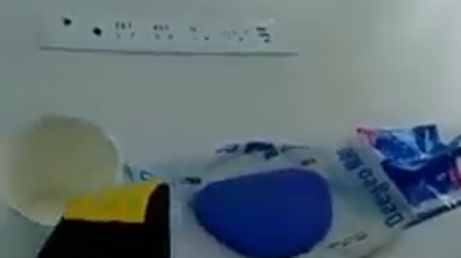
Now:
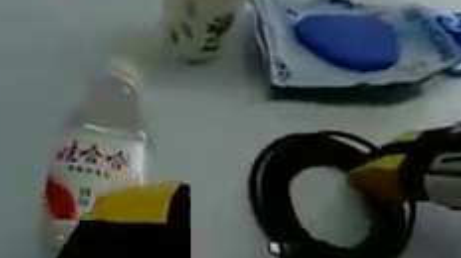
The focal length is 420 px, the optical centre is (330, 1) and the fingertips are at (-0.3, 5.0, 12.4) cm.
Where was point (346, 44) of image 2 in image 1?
[260, 223]
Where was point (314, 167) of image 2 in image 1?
out of view
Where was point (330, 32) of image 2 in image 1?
[240, 207]
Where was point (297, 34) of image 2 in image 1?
[196, 214]
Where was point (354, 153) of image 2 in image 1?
out of view
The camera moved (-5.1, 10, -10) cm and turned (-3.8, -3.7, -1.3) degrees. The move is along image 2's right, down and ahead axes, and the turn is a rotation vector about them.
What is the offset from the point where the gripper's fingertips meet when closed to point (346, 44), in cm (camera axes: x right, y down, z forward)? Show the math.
In image 1: (260, 223)
Lens distortion: too large to triangulate
Estimated depth ~ 37.7 cm
Right of the camera = (x - centre x) * depth / focal length = (346 - 330) * 37.7 / 420 = 1.4 cm
Down from the camera = (y - centre y) * depth / focal length = (44 - 1) * 37.7 / 420 = 3.9 cm
Offset = (right, down, depth) - fingertips = (1.4, 3.9, 37.7) - (-0.3, 5.0, 12.4) = (1.7, -1.1, 25.3) cm
If I closed now, would that point be between the fingertips? no
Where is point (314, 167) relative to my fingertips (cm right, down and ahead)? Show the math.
In image 1: out of view, so can't triangulate
Estimated depth ~ 27.6 cm
Right of the camera ~ -1.1 cm
Down from the camera ~ 11.6 cm
Offset = (right, down, depth) - fingertips = (-1.1, 11.6, 27.6) - (-0.3, 5.0, 12.4) = (-0.8, 6.6, 15.2) cm
If I closed now, would that point be between the fingertips? no
